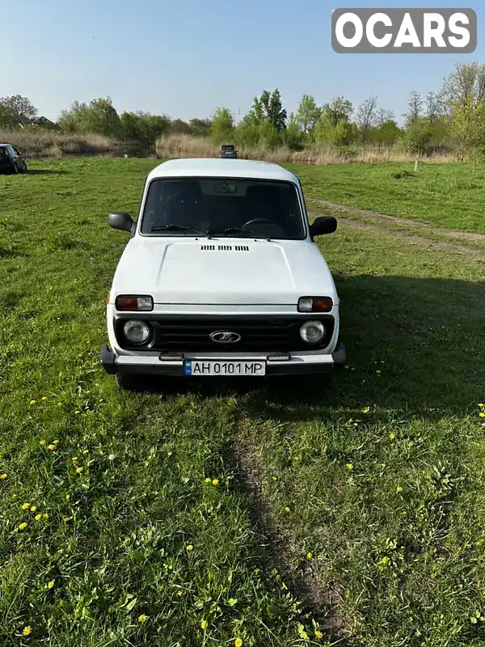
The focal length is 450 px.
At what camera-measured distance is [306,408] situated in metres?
3.76

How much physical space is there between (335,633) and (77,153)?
40513 millimetres

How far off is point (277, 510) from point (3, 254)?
7.52 meters

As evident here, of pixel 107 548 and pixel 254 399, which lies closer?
pixel 107 548

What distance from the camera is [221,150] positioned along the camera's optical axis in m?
34.0

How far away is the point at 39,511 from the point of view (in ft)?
8.67

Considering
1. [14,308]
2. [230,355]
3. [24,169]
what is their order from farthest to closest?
1. [24,169]
2. [14,308]
3. [230,355]

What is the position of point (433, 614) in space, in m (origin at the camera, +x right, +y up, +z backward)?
(0.92, -1.40, -2.18)

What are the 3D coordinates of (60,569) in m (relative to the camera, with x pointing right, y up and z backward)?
(-0.92, -1.24, -2.29)

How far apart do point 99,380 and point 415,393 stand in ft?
9.33

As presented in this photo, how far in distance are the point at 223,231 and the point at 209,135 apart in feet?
183

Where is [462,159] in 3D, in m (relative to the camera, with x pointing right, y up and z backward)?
(14.95, 11.11, -30.75)

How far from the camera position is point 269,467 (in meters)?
3.12

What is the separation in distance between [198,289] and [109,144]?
43.2 meters

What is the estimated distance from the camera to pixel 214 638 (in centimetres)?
200

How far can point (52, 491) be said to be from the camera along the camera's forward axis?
2785 mm

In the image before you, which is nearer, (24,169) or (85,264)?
(85,264)

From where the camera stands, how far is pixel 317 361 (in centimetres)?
333

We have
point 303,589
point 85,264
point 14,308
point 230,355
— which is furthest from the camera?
point 85,264

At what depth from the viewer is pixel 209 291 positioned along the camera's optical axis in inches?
126

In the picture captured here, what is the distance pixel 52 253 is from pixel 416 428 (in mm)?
7169

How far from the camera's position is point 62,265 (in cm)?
760
